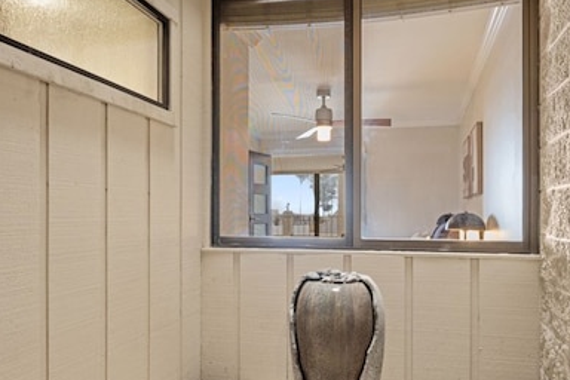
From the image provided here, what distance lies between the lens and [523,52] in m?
2.29

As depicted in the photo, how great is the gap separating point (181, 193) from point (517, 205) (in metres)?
1.57

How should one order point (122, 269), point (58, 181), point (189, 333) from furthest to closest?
point (189, 333) > point (122, 269) > point (58, 181)

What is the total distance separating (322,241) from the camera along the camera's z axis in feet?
8.03

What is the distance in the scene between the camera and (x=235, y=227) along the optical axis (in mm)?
2615

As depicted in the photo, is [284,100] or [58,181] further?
[284,100]

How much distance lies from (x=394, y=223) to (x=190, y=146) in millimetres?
1077

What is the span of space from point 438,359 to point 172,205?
1420mm

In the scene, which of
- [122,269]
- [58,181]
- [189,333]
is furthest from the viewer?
[189,333]

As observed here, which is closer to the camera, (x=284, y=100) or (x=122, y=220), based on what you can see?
(x=122, y=220)

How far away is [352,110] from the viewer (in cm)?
245

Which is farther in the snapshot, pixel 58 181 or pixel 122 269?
pixel 122 269

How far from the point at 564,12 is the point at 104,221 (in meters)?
1.83

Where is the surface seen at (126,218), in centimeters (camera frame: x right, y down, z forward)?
(-62, 12, 190)

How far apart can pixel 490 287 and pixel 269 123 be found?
1.39m

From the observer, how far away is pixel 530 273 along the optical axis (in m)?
2.12

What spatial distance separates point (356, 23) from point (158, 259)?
1.48 metres

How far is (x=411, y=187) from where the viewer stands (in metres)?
2.46

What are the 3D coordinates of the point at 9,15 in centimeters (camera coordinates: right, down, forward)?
(-79, -50, 144)

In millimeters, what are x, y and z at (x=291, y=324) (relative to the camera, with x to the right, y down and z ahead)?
(25, 511, 1808)

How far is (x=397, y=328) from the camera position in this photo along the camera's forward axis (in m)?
2.25

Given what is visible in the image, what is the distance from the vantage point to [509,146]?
7.79ft

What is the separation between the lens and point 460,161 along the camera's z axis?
249 cm
